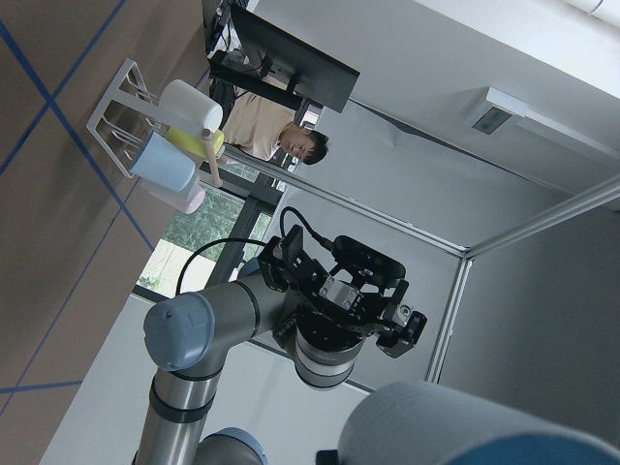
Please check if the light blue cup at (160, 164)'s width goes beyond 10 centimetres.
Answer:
No
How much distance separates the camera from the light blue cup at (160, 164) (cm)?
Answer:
69.5 centimetres
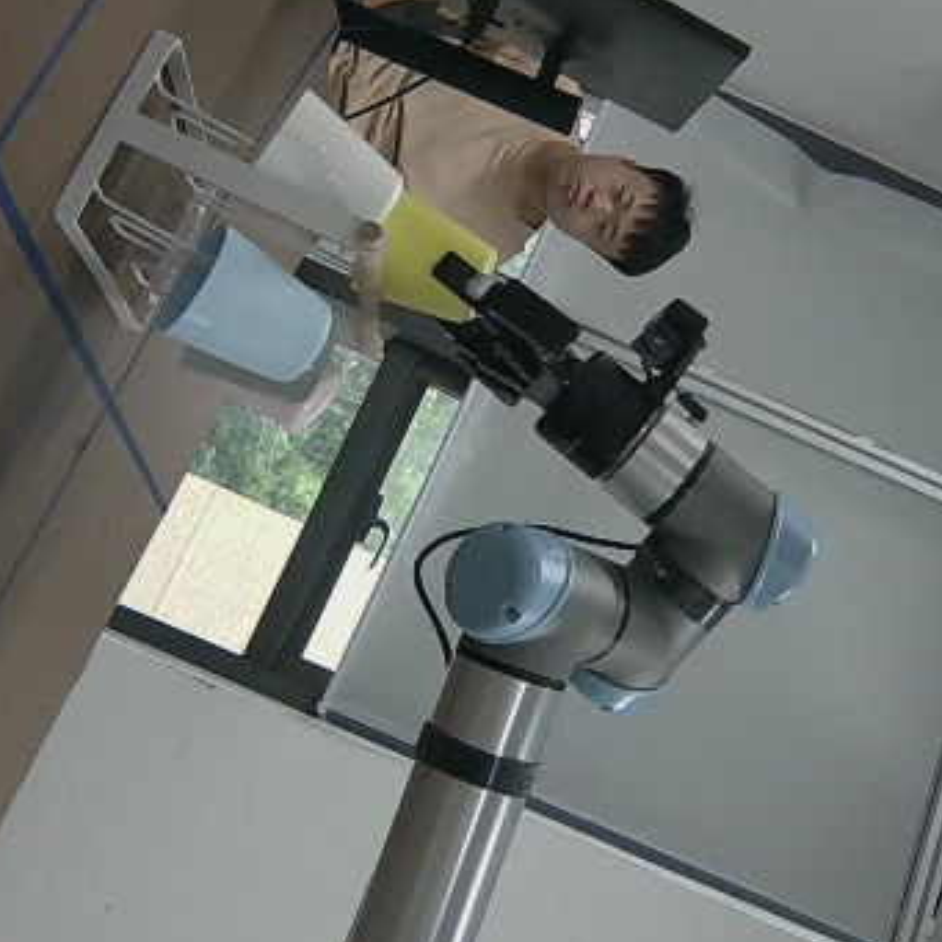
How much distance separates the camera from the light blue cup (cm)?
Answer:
74.3 centimetres
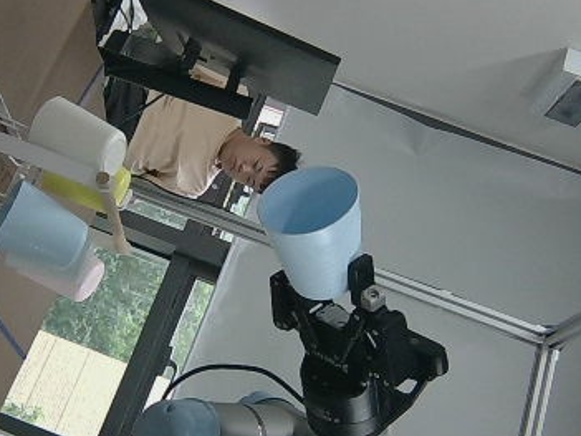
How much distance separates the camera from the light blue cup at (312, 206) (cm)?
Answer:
70.1 centimetres
